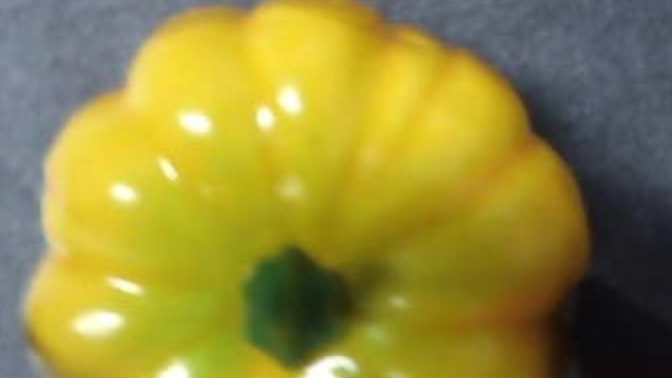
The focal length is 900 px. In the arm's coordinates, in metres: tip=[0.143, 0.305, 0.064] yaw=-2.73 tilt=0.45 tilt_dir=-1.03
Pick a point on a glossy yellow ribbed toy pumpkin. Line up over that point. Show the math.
Glossy yellow ribbed toy pumpkin: at (305, 279)
Spot straight below the gripper: (287, 313)
Error right in the picture: about 0.002 m
Error up in the picture: about 0.008 m
Picture right, in the arm's axes = (cos(yaw), sin(yaw)) = (cos(-2.73), sin(-2.73)) = (-0.916, -0.400)
Picture up, in the arm's axes = (-sin(yaw), cos(yaw)) = (0.400, -0.916)
Move = error right * picture right + error up * picture up = 0.002 * (-0.916, -0.400) + 0.008 * (0.400, -0.916) = (0.001, -0.008) m
New position = tip + move = (0.143, 0.305) + (0.001, -0.008) = (0.144, 0.297) m
Length of the move = sqrt(0.001^2 + (-0.008)^2) = 0.008 m
Lined up before the move (within 0.02 m)? 0.008 < 0.02, so yes
